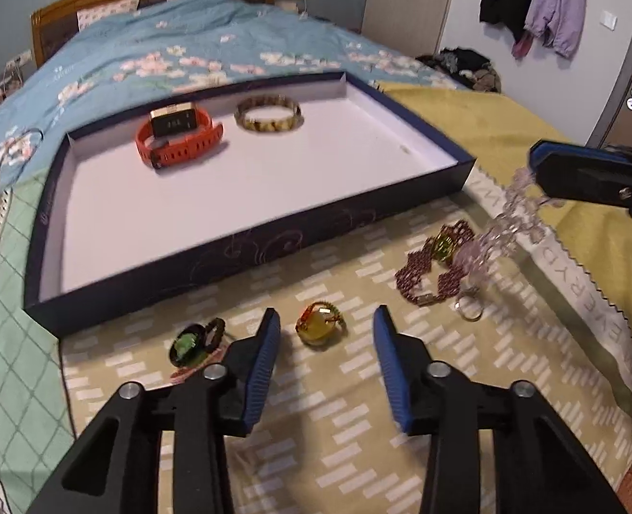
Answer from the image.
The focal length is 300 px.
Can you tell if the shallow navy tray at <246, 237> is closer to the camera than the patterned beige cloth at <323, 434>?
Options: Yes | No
No
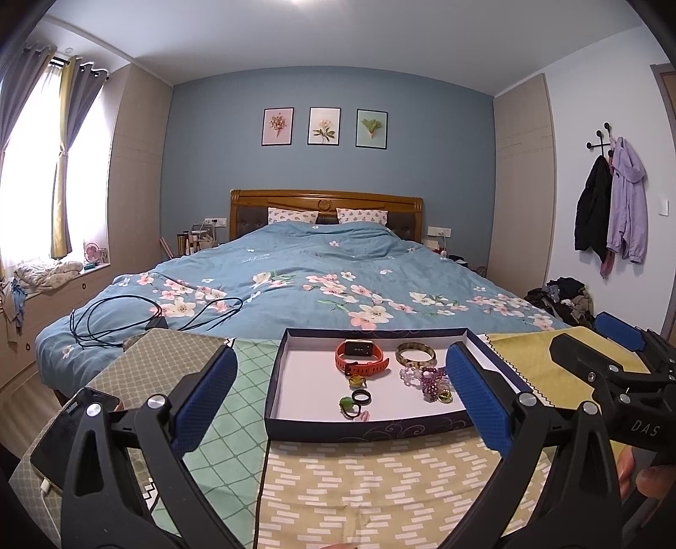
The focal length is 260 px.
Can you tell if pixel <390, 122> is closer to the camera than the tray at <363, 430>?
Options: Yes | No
No
